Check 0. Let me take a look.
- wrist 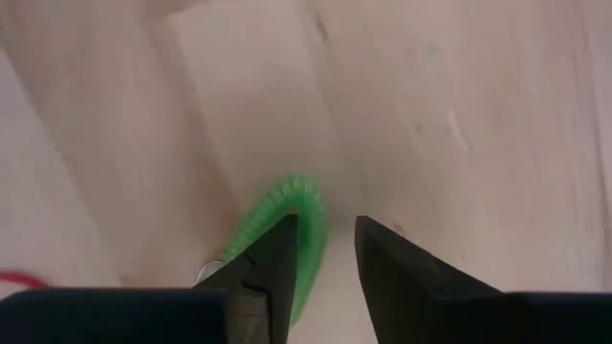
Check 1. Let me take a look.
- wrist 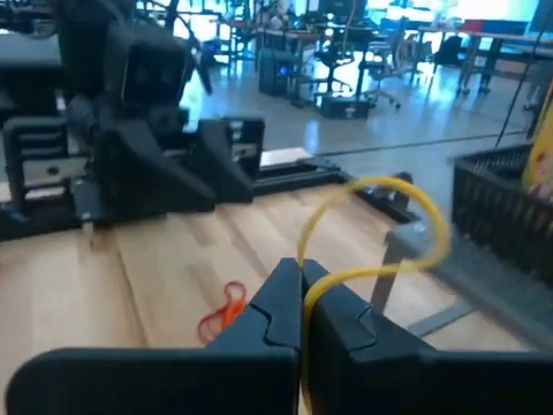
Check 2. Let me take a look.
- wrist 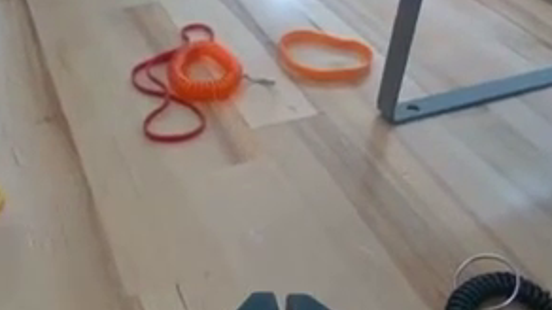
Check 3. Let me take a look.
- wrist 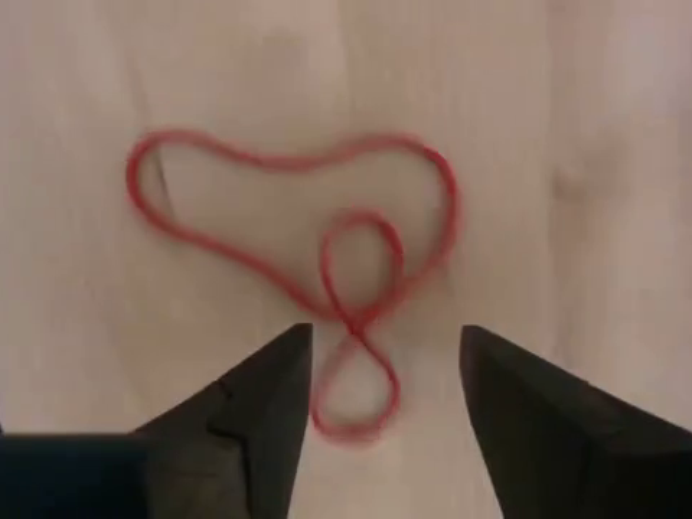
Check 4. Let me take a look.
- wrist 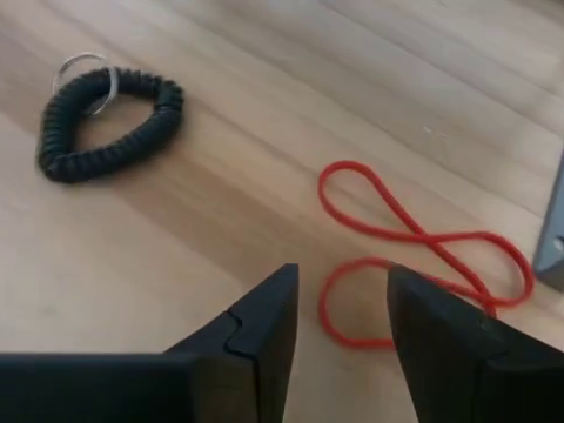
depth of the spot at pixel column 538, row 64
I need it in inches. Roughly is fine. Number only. 8
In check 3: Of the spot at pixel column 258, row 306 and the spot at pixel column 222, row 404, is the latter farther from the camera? No.
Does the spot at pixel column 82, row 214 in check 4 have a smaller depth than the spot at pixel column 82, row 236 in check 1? Yes.
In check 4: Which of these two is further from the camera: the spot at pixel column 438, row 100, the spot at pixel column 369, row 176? spot at pixel column 438, row 100
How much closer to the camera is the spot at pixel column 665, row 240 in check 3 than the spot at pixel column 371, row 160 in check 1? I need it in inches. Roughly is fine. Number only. 123
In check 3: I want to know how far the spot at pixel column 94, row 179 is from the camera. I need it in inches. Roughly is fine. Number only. 4
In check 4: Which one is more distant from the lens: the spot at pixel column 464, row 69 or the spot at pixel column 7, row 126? spot at pixel column 464, row 69
